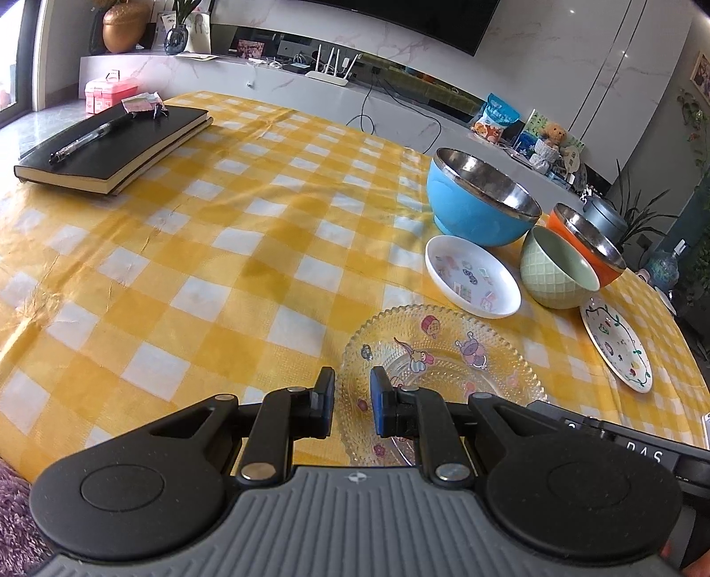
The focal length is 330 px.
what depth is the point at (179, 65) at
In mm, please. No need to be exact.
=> 1185 mm.
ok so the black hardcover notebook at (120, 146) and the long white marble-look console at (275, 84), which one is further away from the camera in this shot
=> The long white marble-look console.
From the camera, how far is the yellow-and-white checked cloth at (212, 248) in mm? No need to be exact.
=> 210 mm.
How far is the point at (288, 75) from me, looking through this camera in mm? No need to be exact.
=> 1236 mm.
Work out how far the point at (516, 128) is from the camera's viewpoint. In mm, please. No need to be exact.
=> 1472 mm.
